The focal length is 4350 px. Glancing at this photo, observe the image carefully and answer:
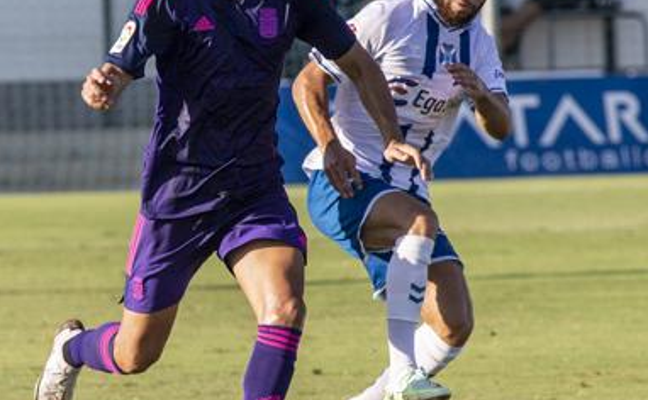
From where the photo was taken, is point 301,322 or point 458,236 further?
point 458,236

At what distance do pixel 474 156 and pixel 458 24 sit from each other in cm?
2383

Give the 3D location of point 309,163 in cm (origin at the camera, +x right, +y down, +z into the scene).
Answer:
(-6, -14, 1703)

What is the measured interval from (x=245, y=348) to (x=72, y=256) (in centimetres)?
981

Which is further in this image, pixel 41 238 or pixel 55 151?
pixel 55 151

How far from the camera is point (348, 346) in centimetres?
2211

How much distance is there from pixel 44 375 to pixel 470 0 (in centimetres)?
212

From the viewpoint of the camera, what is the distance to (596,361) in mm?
20794

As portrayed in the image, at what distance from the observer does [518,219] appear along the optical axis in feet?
123

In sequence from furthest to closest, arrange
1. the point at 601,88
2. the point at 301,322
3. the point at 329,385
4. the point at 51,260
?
1. the point at 601,88
2. the point at 51,260
3. the point at 329,385
4. the point at 301,322

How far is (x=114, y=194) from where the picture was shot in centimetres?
4445

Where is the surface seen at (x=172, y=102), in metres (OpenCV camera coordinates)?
(-0.49, -0.32, 14.12)

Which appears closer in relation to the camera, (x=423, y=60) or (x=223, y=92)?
(x=223, y=92)

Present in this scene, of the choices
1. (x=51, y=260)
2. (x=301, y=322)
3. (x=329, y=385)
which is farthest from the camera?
(x=51, y=260)

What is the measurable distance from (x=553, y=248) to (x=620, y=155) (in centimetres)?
875

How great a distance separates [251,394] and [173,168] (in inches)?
42.4

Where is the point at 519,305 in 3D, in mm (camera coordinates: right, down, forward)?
(1142, 618, 25372)

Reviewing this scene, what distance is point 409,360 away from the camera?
15377 millimetres

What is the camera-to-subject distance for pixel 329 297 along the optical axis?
86.7 feet

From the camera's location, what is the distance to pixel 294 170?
40.2 metres

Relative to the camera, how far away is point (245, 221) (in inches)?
557

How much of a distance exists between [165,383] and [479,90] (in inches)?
172

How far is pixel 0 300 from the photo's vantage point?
2666 cm
